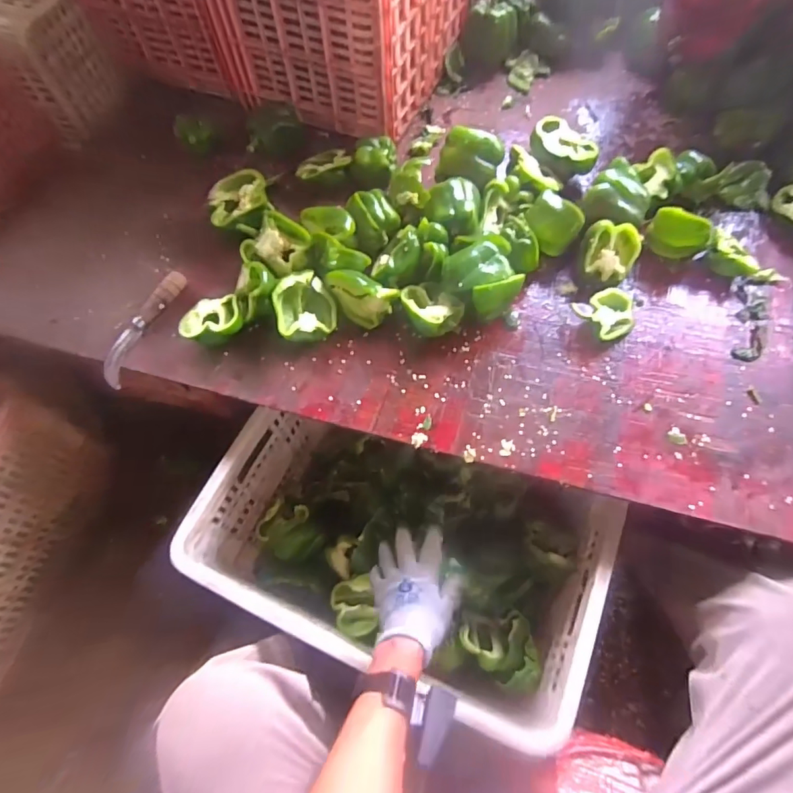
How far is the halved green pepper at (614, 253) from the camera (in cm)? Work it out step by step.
Edges: (605, 219), (605, 287)
Physical size ≈ 9.4 cm
Size in pixels = 287 − 219 = 68 px
Focal length ≈ 480 px
Depth = focal length × physical size ÷ size in pixels = 480 × 9.4 ÷ 68 = 66.4 cm
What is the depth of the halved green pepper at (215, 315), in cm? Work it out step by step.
Edges: (178, 323), (244, 323)
Physical size ≈ 9.1 cm
Size in pixels = 244 − 178 = 66 px
Depth = focal length × physical size ÷ size in pixels = 480 × 9.1 ÷ 66 = 66.2 cm
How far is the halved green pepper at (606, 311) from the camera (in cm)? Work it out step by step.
Edges: (578, 317), (631, 294)
Physical size ≈ 7.6 cm
Size in pixels = √((631 − 578)² + (317 − 294)²) = 58 px
Depth = focal length × physical size ÷ size in pixels = 480 × 7.6 ÷ 58 = 62.9 cm
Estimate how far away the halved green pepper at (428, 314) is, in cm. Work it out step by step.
Edges: (401, 306), (464, 306)
Physical size ≈ 8.7 cm
Size in pixels = 464 − 401 = 63 px
Depth = focal length × physical size ÷ size in pixels = 480 × 8.7 ÷ 63 = 66.3 cm
